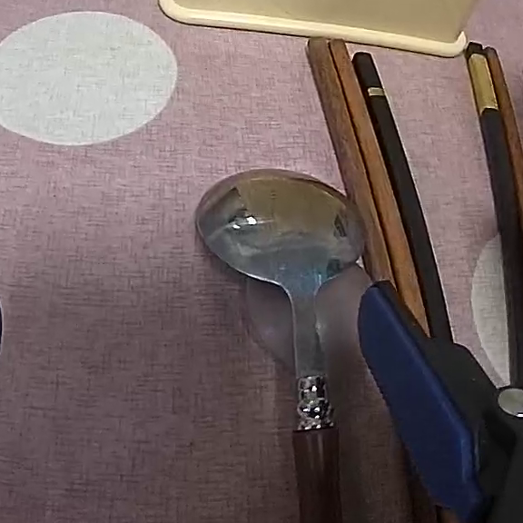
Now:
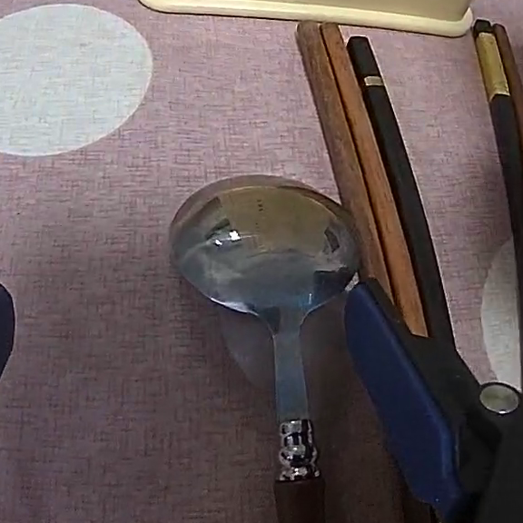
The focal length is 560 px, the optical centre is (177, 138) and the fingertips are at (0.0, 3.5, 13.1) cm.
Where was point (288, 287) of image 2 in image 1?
[303, 263]
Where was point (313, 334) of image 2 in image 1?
[325, 304]
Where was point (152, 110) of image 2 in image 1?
[177, 109]
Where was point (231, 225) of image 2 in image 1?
[248, 212]
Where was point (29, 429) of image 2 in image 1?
[64, 390]
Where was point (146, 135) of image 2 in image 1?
[172, 131]
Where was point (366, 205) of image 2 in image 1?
[369, 199]
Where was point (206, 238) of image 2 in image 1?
[227, 222]
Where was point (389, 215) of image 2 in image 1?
[390, 209]
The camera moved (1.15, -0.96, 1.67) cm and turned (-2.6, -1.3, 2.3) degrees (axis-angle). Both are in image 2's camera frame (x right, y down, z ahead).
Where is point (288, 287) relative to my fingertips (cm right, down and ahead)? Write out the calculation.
In image 1: (303, 263)
Lens distortion: small
Corrected for the turn = (303, 263) rotated by (2.6, 1.3, -2.3) degrees = (320, 232)
Shift in y = 232 − 287 = -55 px
Pixels from centre = 232 − 138 = 94 px
Depth = (focal length × move down − pixels from centre × move ahead) ÷ shift = (560 × (-0.96) − 94 × 1.67) ÷ (-55) = (-537.6 − 156.98) ÷ (-55) = -694.58 ÷ (-55) = 12.6 cm
Right of the camera ≈ 2.6 cm
Down from the camera ≈ 3.5 cm
Offset = (right, down, depth) − fingertips = (2.6, 3.5, 12.6) − (0.0, 3.5, 13.1) = (2.6, 0.0, -0.5) cm
Between the fingers? maybe
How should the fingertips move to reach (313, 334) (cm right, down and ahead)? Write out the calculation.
In image 1: (325, 304)
Lens distortion: large, but it has little effect on this depth
Corrected for the turn = (325, 304) rotated by (2.6, 1.3, -2.3) degrees = (343, 271)
Shift in y = 271 − 334 = -63 px
Pixels from centre = 271 − 138 = 133 px
Depth = (focal length × move down − pixels from centre × move ahead) ÷ shift = (560 × (-0.96) − 133 × 1.67) ÷ (-63) = (-537.6 − 222.11) ÷ (-63) = -759.71 ÷ (-63) = 12.1 cm
Right of the camera ≈ 3.1 cm
Down from the camera ≈ 4.5 cm
Offset = (right, down, depth) − fingertips = (3.1, 4.5, 12.1) − (0.0, 3.5, 13.1) = (3.1, 1.0, -1.0) cm
Between the fingers? maybe
